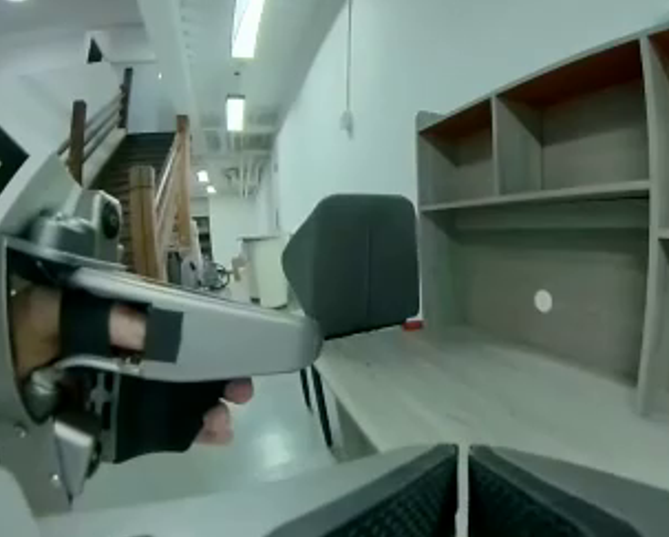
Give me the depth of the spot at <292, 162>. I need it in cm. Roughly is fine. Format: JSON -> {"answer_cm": 342}
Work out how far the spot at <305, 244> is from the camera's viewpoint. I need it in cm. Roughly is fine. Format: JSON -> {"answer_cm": 94}
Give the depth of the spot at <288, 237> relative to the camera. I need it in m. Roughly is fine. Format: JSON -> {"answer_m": 3.66}
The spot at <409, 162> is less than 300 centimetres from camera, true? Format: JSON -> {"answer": true}
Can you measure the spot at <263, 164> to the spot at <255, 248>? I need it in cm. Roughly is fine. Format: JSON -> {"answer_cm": 185}
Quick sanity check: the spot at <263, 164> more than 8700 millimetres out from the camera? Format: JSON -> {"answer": false}
